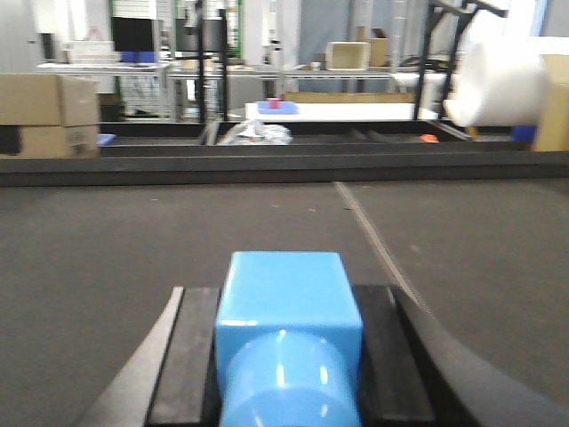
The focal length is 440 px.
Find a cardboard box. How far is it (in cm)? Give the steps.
Position in the image: (38, 100)
Edge pixels: (49, 75), (49, 124)
Span in the image = 124 - 75 = 49 px
Real span ≈ 12.0 cm
Depth = focal length · real span / span in the image = 440 · 12.0 / 49 = 107.8 cm
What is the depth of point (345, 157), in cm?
112.5
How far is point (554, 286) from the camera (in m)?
0.722
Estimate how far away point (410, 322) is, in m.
0.100
